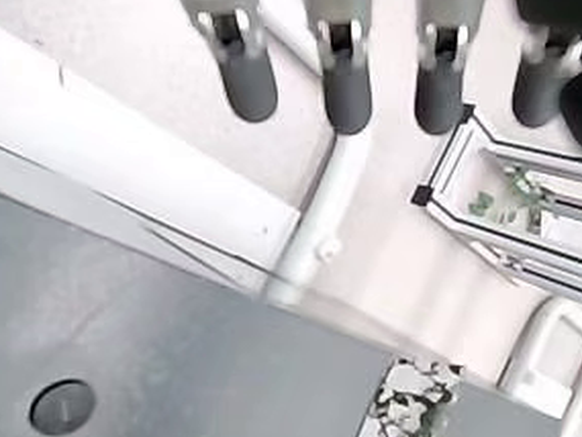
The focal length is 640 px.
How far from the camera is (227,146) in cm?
80.6

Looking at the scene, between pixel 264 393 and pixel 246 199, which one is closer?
pixel 264 393

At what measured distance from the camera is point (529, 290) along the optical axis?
138.4 cm

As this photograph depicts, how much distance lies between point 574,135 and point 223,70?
104 mm

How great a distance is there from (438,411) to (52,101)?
0.464 metres

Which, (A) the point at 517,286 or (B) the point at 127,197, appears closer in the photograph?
(B) the point at 127,197

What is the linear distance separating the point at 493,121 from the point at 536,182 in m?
0.167

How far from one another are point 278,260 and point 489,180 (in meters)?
0.497

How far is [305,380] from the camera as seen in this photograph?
352 mm

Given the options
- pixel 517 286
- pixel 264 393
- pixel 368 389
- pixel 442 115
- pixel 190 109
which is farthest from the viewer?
pixel 517 286

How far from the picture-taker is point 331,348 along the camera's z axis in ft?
1.186

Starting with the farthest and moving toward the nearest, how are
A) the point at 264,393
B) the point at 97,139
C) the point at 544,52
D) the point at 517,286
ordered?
the point at 517,286 > the point at 97,139 > the point at 264,393 > the point at 544,52

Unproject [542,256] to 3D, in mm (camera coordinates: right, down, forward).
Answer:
(417, 60, 1011)

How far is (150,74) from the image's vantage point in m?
0.732

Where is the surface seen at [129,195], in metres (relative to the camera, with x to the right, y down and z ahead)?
(-0.168, -0.021, 0.738)

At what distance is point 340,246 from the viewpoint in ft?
2.991

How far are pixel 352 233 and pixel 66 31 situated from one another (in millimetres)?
480

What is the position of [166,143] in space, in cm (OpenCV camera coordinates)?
(-13.2, -7.7, 75.5)

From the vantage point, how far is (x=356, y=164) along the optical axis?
93.0 cm

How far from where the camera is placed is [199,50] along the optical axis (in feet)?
2.505

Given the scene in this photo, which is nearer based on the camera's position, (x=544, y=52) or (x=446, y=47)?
(x=544, y=52)

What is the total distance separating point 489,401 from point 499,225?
2.063 ft

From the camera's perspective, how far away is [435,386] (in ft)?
1.470
